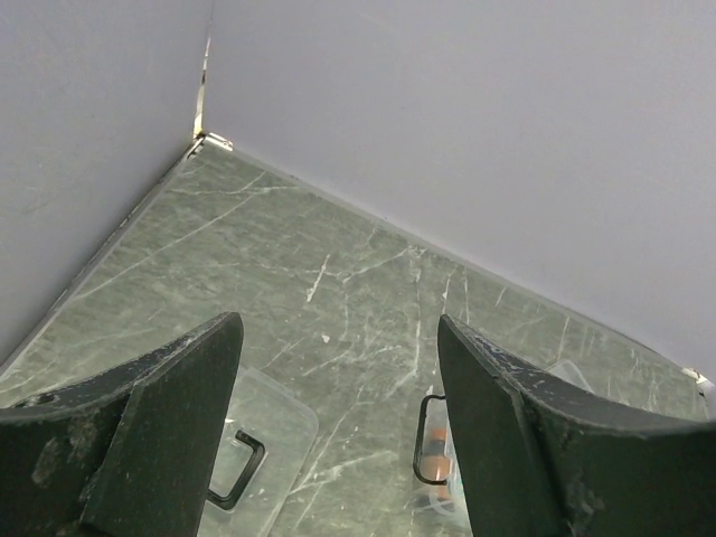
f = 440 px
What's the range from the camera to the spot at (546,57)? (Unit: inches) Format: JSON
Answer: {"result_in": 22.3}
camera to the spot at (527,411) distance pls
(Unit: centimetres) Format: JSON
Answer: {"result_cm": 8.6}
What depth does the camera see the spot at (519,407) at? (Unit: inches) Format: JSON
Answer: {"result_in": 3.5}
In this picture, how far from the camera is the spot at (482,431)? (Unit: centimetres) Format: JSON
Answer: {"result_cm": 10.8}
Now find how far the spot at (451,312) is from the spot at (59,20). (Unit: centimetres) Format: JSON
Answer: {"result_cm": 64.6}
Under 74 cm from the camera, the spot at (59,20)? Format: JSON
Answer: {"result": true}
